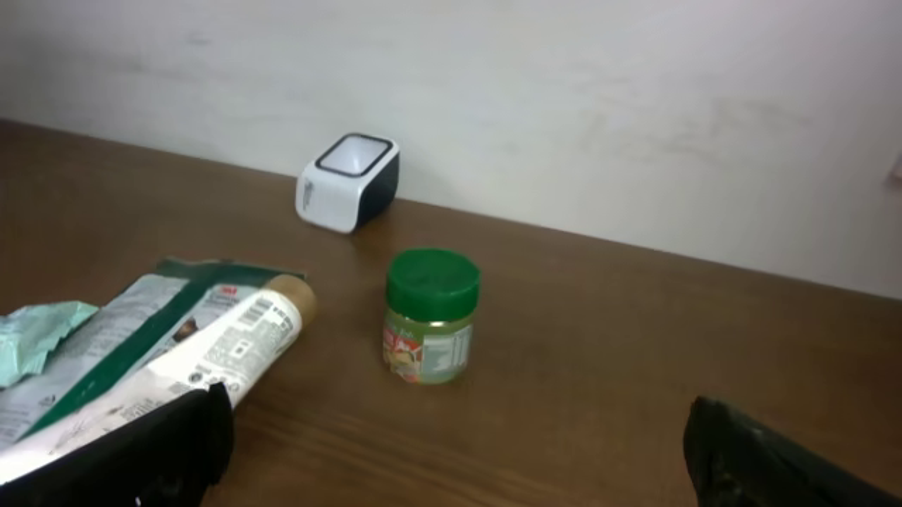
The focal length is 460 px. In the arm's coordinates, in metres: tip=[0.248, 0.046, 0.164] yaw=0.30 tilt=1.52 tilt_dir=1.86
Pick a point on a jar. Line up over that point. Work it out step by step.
Jar: pixel (431, 316)
Where the gripper would land: below the picture
Offset right in the picture ~ -0.001 m
Offset up in the picture ~ 0.184 m
Picture right, in the arm's axes = (cos(yaw), sin(yaw)) = (cos(0.30), sin(0.30)) = (0.955, 0.296)
Picture up, in the arm's axes = (-sin(yaw), cos(yaw)) = (-0.296, 0.955)
Move = offset right * picture right + offset up * picture up = -0.001 * (0.955, 0.296) + 0.184 * (-0.296, 0.955) = (-0.055, 0.175) m
Target = tip + move = (0.248, 0.046) + (-0.055, 0.175) = (0.193, 0.221) m
Length of the move = sqrt((-0.055)**2 + 0.175**2) = 0.183 m
Already lined up (within 0.02 m)? 0.183 >= 0.02, so no
